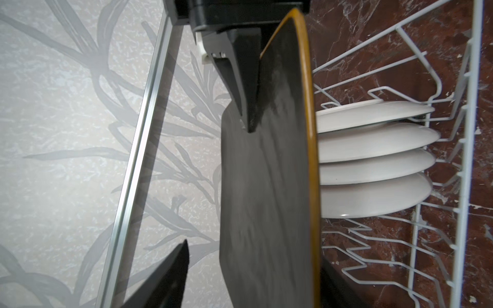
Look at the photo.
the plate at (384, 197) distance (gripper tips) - 14.4 cm.
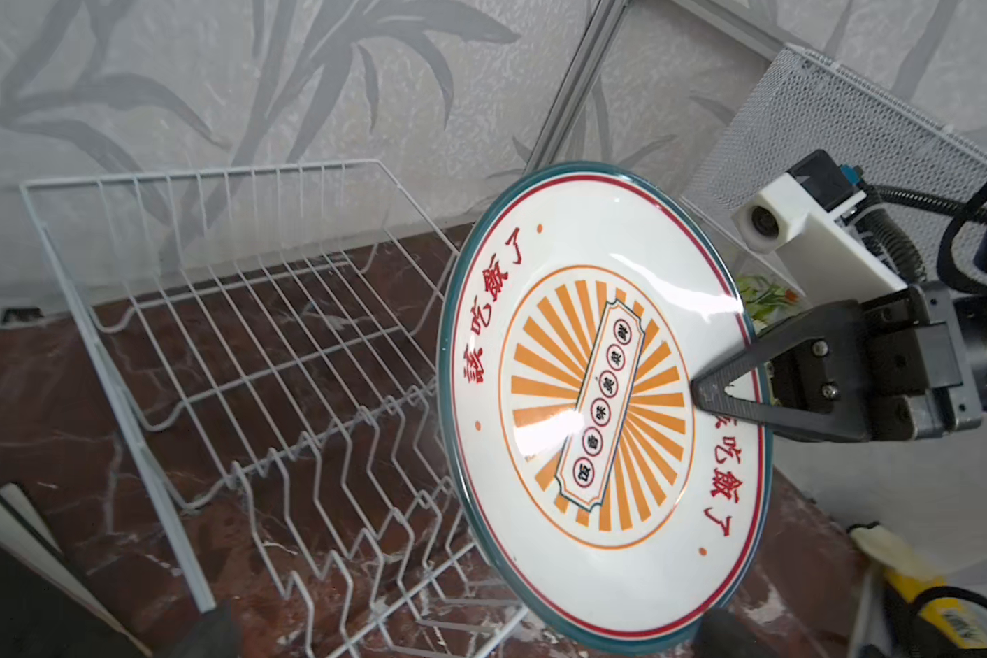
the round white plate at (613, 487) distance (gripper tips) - 14.0 cm.
